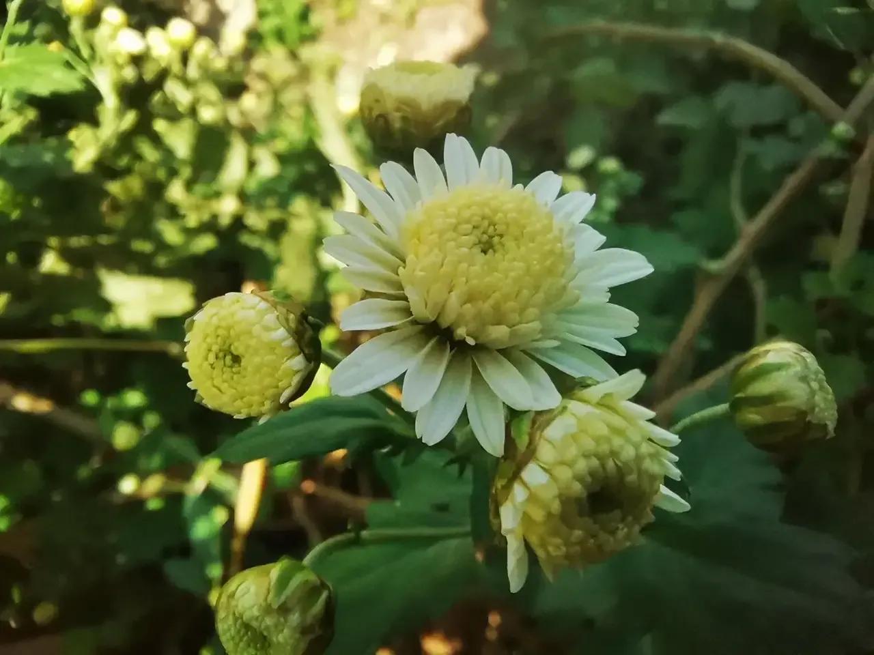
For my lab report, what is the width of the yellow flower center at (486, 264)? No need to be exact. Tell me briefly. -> The physical width of the yellow flower center at (486, 264) comes out to 2 centimeters.
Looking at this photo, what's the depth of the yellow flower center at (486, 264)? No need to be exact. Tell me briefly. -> The yellow flower center at (486, 264) sits 15 centimeters from the camera.
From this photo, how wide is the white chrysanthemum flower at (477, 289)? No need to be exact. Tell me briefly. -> The width of the white chrysanthemum flower at (477, 289) is 4 centimeters.
